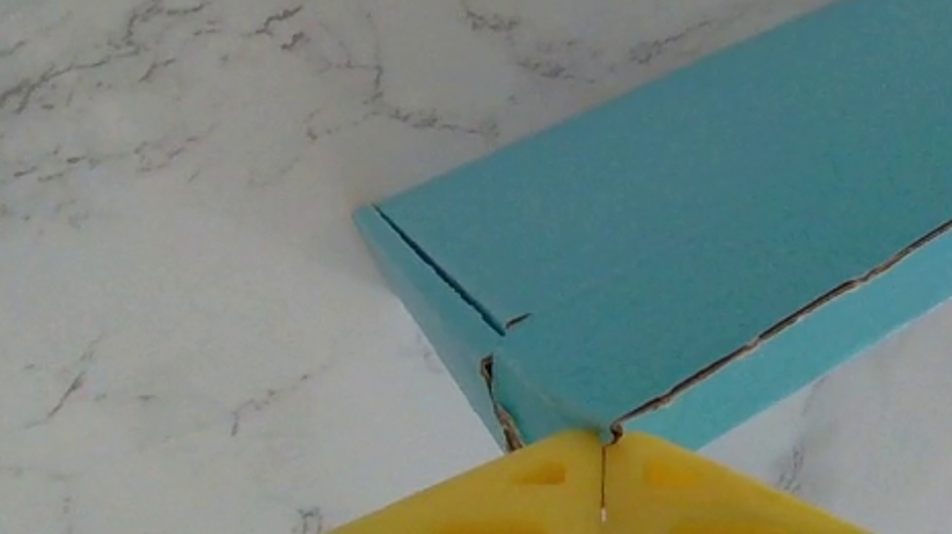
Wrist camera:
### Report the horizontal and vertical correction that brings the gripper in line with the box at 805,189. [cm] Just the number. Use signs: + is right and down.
[3.4, -1.0]

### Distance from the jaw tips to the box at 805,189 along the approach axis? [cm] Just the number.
5.7

